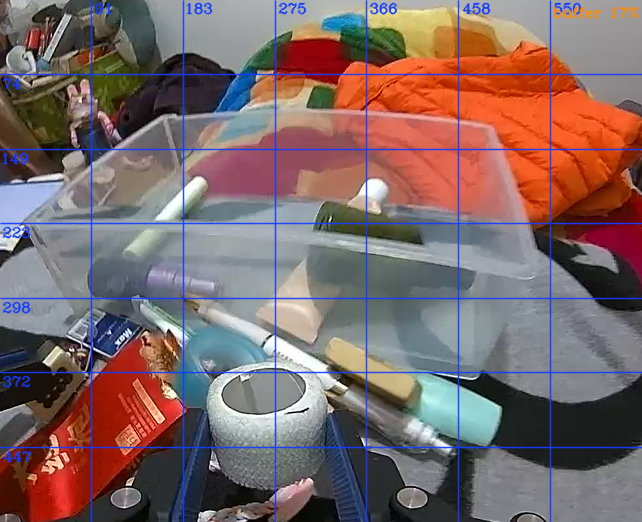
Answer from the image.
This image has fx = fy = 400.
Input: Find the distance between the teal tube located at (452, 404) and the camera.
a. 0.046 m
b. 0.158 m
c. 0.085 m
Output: b.
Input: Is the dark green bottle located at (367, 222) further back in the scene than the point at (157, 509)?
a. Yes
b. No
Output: a.
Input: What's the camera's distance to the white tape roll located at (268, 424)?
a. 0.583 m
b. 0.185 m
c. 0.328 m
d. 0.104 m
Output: d.
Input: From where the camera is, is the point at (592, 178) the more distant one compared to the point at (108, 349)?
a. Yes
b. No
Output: a.
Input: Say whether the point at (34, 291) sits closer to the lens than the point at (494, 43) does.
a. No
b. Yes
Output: b.
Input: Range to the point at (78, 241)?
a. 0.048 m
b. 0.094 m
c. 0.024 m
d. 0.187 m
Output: d.
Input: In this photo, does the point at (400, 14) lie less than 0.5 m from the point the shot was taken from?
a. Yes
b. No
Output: b.
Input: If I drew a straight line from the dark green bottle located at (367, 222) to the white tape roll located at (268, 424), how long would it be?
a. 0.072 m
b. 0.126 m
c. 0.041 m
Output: b.
